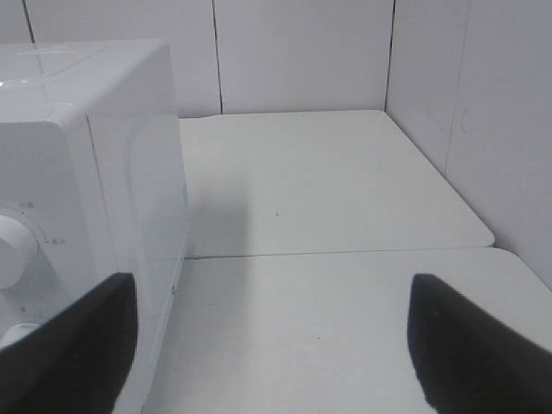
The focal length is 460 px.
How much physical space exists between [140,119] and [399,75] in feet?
2.386

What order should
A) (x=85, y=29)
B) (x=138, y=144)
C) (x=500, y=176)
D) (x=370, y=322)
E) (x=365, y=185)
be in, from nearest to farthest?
(x=138, y=144) < (x=370, y=322) < (x=500, y=176) < (x=365, y=185) < (x=85, y=29)

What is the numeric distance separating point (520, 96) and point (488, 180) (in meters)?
0.123

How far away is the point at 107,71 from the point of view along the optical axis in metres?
0.331

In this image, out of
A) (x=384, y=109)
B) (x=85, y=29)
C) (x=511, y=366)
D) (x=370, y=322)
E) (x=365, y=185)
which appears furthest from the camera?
(x=384, y=109)

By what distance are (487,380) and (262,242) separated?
51.8 cm

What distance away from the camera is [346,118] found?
107.6 centimetres

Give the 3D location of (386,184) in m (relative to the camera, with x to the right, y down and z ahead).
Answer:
(0.179, -0.036, 0.751)

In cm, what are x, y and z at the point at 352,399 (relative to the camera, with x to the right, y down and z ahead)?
(6.2, 15.6, 38.9)

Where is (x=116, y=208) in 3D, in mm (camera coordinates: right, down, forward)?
(-104, 1, 306)

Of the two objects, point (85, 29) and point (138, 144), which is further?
point (85, 29)

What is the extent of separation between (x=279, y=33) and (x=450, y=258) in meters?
0.620

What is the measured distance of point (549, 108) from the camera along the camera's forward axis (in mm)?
492

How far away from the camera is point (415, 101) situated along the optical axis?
87.5 cm

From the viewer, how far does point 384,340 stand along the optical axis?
448 millimetres

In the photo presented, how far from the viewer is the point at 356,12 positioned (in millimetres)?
959

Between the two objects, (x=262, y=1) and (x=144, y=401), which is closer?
(x=144, y=401)

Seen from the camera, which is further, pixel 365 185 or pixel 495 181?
pixel 365 185

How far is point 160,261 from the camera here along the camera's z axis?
1.414 ft

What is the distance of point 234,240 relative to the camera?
23.84 inches

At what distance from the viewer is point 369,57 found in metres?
1.013

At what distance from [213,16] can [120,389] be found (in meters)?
0.949

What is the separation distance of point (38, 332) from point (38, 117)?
0.177 m
